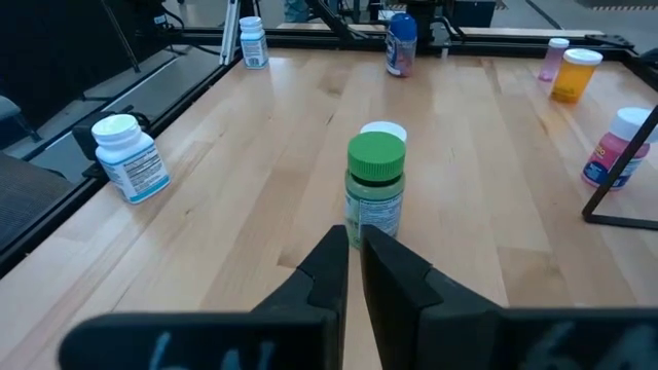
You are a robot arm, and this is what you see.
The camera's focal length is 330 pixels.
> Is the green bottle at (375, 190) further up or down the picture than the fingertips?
Up.
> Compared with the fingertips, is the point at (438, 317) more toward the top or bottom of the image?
Bottom.
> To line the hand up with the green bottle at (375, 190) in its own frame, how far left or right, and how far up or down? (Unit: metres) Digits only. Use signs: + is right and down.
0.025, 0.037
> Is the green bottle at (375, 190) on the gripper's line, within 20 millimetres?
No.
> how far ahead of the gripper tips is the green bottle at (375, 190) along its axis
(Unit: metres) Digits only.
0.135
